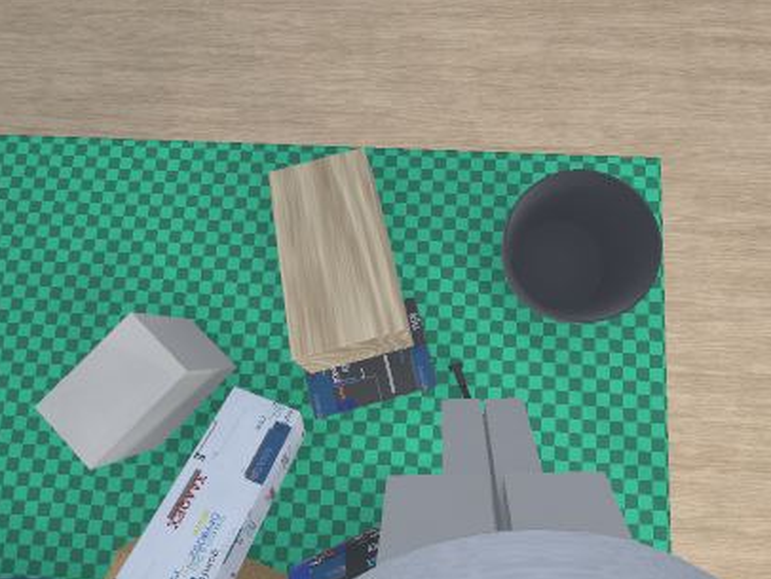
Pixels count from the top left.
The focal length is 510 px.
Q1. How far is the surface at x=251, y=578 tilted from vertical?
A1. 0°

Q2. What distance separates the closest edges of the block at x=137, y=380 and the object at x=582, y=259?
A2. 20.1 centimeters

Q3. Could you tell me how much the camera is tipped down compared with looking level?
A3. 80°

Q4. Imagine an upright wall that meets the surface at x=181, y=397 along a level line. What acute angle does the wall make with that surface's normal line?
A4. 90°

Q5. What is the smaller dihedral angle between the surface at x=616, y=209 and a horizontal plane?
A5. 84°

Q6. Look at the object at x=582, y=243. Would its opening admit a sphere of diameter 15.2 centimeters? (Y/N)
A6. N

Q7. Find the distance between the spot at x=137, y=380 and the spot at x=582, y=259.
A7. 30.3 centimeters

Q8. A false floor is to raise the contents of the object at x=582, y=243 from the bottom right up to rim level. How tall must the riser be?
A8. 7.3 centimeters

